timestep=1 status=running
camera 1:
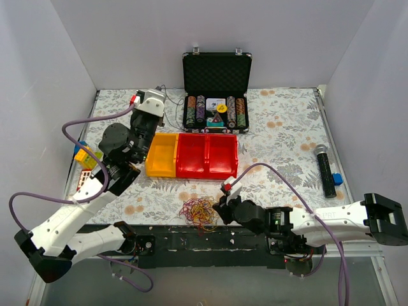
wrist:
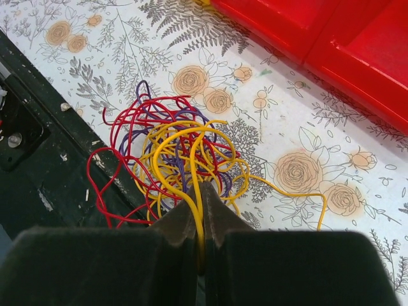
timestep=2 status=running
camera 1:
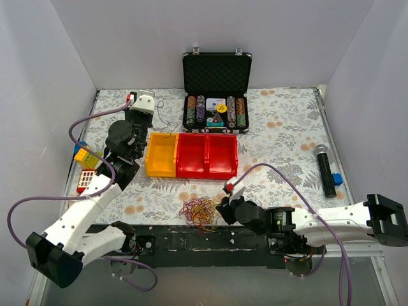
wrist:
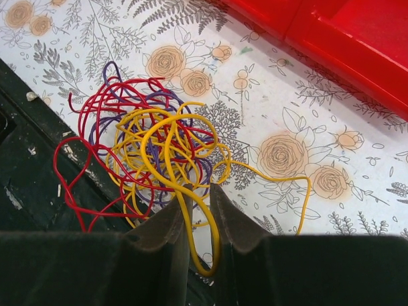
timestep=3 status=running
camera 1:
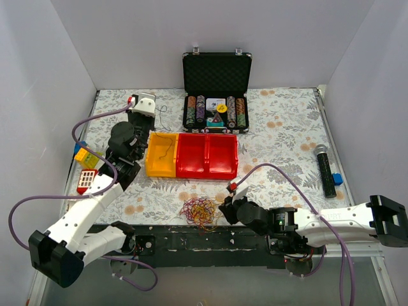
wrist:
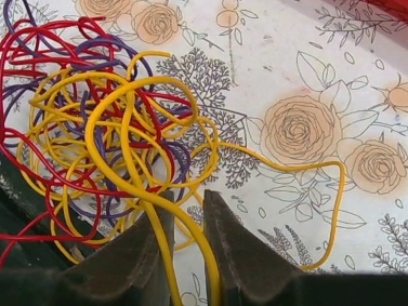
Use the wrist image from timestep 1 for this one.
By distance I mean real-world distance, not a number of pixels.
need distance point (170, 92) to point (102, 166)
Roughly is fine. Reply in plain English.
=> Point (170, 92) and point (102, 166) are 11cm apart.
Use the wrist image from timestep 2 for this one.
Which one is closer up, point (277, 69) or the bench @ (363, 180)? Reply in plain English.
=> Of point (277, 69) and the bench @ (363, 180), the shallower in depth is the bench @ (363, 180).
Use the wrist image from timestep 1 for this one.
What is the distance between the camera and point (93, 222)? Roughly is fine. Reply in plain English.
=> In camera coordinates, point (93, 222) has a depth of 26cm.
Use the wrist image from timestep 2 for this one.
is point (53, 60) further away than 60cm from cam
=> no
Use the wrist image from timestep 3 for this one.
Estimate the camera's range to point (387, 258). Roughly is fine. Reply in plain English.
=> Point (387, 258) sits 20cm from the camera.
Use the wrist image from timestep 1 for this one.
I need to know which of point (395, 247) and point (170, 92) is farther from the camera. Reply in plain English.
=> Given point (395, 247) and point (170, 92), the farther one from the lens is point (170, 92).
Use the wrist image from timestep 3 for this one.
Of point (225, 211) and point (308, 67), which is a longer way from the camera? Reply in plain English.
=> Comparing how far point (225, 211) and point (308, 67) are from the camera, the farther is point (308, 67).
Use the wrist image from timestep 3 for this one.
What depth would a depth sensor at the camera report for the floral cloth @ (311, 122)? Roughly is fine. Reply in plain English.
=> Seen from the camera, the floral cloth @ (311, 122) lies at a depth of 22cm.
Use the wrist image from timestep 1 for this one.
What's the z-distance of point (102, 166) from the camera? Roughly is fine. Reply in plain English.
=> Measured from the camera, point (102, 166) is 28cm away.
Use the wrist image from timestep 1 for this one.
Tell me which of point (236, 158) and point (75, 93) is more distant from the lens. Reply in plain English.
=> Of the pair point (236, 158) and point (75, 93), the one farther out is point (75, 93).
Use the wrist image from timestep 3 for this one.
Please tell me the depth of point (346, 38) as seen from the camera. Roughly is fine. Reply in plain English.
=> Judging by eye, point (346, 38) is 23cm from the camera.
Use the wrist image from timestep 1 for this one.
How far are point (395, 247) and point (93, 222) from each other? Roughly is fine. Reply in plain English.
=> The vector from point (395, 247) to point (93, 222) has a length of 27cm.
